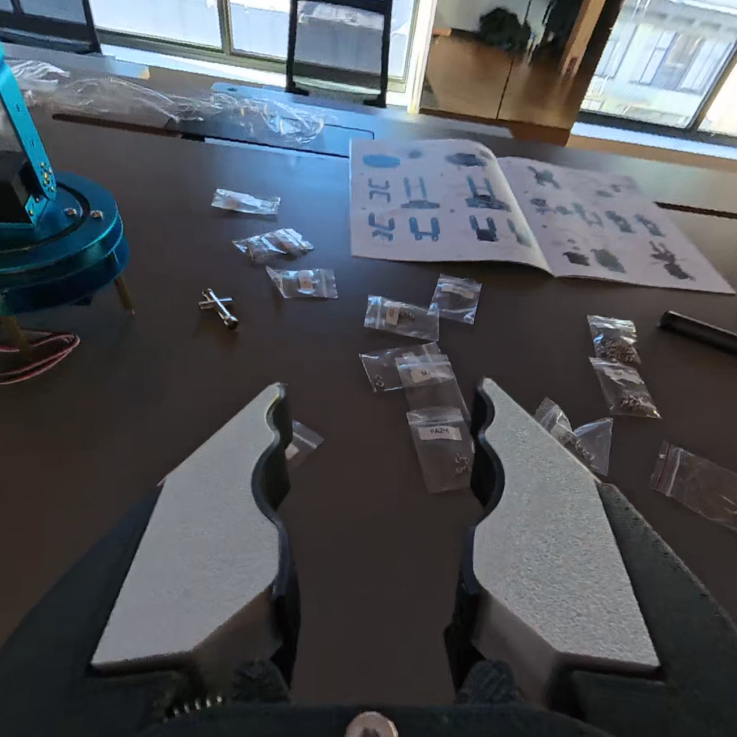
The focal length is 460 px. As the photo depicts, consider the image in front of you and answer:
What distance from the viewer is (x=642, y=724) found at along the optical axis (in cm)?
4.8

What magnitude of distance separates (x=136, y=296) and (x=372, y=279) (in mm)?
192

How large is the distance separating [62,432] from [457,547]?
239mm

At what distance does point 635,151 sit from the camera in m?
3.34

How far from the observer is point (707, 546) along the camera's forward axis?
26.0 centimetres

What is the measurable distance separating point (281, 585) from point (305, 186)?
0.52 meters

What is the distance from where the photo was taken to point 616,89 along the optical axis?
11.277 ft

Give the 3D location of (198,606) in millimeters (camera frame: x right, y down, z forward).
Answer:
(-25, 36, 66)

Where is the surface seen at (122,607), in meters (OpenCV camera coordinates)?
(-0.037, 0.037, 0.066)

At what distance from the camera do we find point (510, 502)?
0.273 ft

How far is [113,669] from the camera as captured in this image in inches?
2.28

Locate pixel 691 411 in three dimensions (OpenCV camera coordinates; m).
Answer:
(0.256, 0.037, 0.346)

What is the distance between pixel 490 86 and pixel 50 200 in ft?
10.00

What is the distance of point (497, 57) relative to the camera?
2.72 metres

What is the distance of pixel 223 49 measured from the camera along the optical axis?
10.716ft

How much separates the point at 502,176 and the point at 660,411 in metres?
0.39

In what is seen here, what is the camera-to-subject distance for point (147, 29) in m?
3.25
